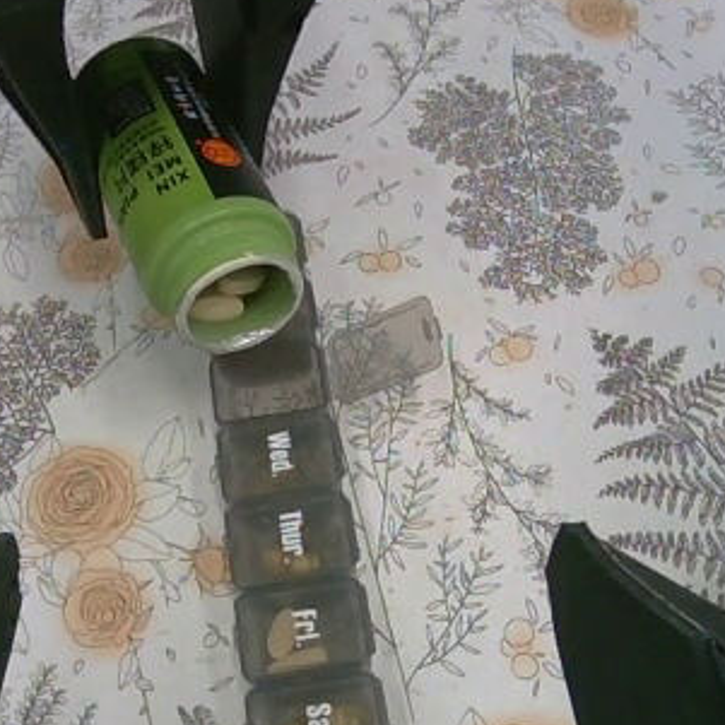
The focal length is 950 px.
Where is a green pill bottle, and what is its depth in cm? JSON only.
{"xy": [203, 227], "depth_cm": 27.0}
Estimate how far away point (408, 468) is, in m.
0.324
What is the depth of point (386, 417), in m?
0.334
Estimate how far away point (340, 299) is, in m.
0.359
